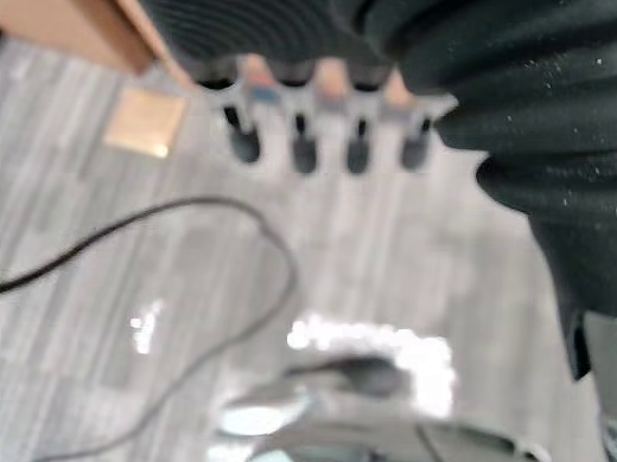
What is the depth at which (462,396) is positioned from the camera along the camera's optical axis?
528 millimetres

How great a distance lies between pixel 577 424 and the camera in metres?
0.511

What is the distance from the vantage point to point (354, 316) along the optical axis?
22.32 inches

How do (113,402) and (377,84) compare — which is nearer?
(377,84)

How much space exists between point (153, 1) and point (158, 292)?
0.606 metres

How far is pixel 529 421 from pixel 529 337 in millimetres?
122

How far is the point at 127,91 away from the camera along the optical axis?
2.392 feet

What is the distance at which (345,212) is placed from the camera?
0.609 meters

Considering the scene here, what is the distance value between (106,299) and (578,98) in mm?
712

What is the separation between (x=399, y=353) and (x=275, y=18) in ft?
1.792

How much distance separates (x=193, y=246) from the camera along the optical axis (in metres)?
0.628

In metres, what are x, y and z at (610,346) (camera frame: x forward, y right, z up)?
(0.092, 0.080, -0.031)

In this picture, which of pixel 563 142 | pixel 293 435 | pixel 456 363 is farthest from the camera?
pixel 456 363

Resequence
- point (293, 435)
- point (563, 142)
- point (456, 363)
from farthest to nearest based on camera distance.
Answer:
point (456, 363), point (293, 435), point (563, 142)

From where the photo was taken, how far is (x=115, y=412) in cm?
58.7

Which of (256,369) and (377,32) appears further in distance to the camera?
(256,369)

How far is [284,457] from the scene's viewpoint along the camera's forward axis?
9.4 centimetres

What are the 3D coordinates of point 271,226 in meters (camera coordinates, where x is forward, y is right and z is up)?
(0.618, -0.065, 0.006)

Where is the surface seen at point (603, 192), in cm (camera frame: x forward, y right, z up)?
(6.8, 5.7, 0.7)

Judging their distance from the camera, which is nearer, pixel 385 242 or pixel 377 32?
pixel 377 32

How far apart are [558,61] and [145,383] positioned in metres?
0.679

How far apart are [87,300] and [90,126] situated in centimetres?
34.6

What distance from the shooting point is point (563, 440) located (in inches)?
19.96
